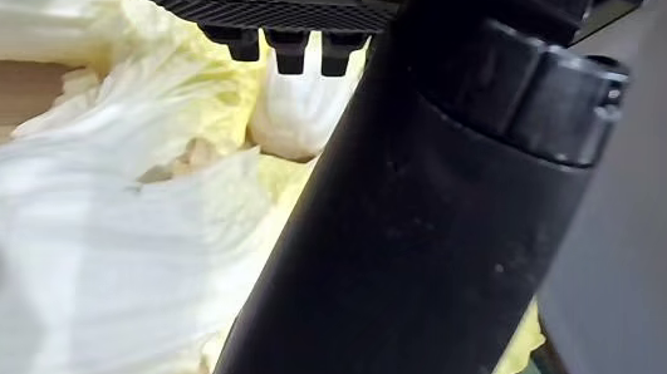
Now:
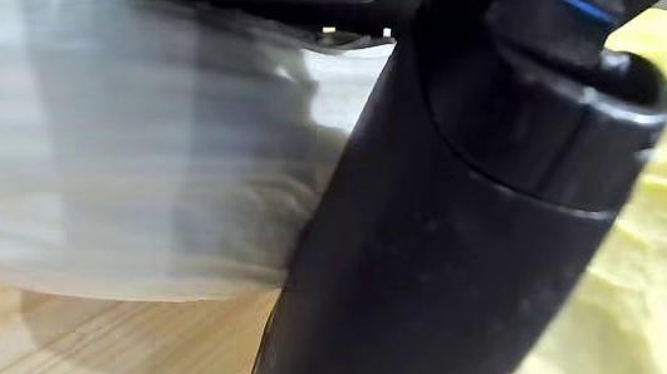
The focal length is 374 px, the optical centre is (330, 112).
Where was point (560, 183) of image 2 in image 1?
on the gripper
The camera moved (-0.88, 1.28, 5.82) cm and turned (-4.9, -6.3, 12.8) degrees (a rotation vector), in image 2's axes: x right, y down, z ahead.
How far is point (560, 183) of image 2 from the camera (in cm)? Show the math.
Same point in image 1: it moves with the camera, so can't triangulate
Depth by eye ~ 4.3 cm
